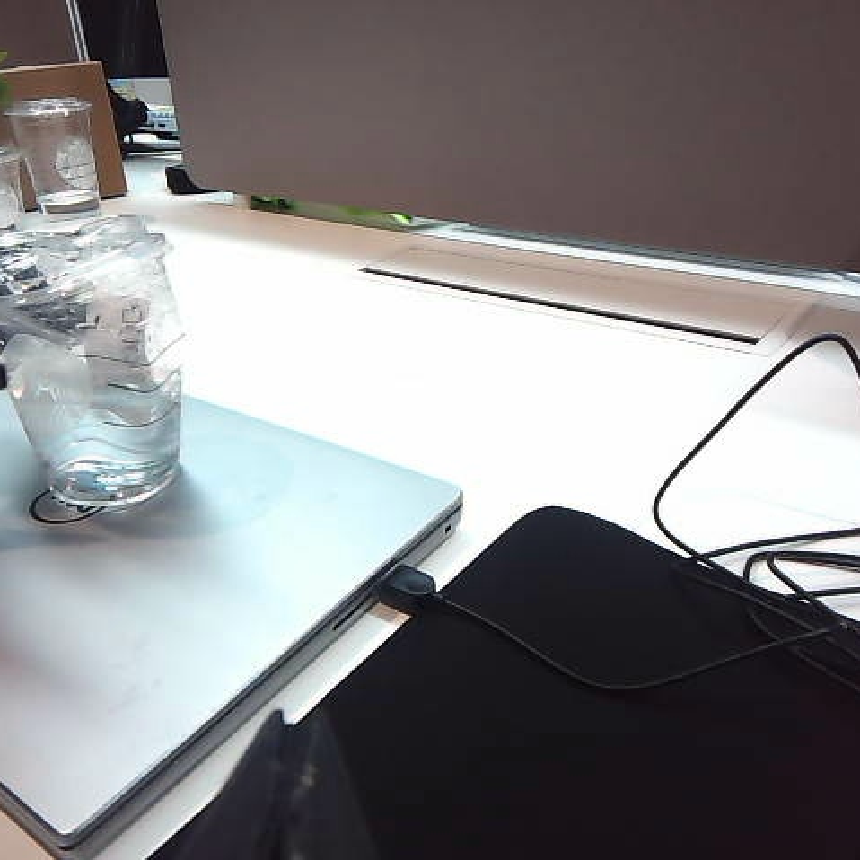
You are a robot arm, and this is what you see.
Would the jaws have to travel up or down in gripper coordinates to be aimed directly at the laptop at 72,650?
down
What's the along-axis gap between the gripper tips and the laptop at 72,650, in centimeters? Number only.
15.6
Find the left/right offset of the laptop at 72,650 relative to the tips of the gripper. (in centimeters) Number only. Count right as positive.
-11.0
